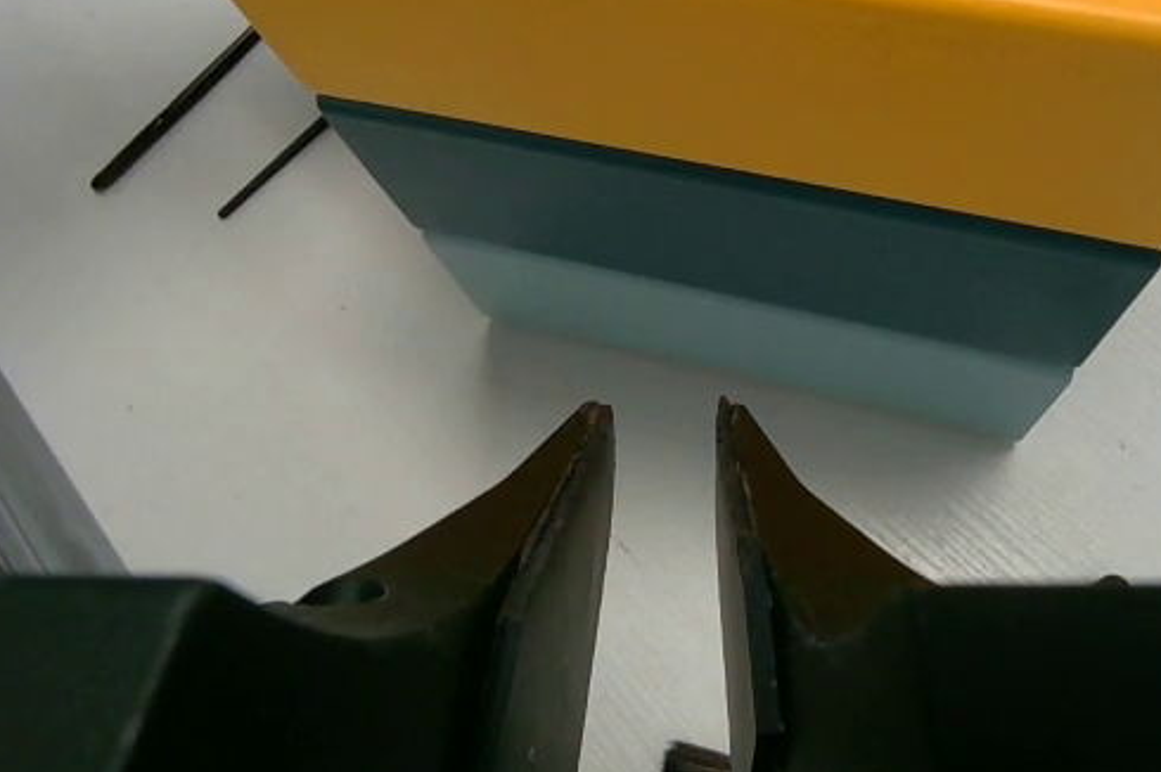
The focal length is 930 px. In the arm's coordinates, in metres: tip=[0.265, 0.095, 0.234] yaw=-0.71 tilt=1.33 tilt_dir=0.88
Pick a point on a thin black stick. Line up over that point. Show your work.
Thin black stick: at (157, 131)
Where the gripper would land: (730, 617)
Error right in the image ≈ -0.288 m
Error up in the image ≈ 0.235 m
Image right, in the arm's axes = (cos(yaw), sin(yaw)) = (cos(-0.71), sin(-0.71)) = (0.758, -0.652)
Image up, in the arm's axes = (-sin(yaw), cos(yaw)) = (0.652, 0.758)
Move = error right × image right + error up × image up = -0.288 × (0.758, -0.652) + 0.235 × (0.652, 0.758) = (-0.065, 0.366) m
Goal = tip + move = (0.265, 0.095) + (-0.065, 0.366) = (0.200, 0.461) m
Length of the move = √((-0.065)² + 0.366²) = 0.372 m
Lined up to begin with (within 0.02 m)? 0.372 ≥ 0.02, so no
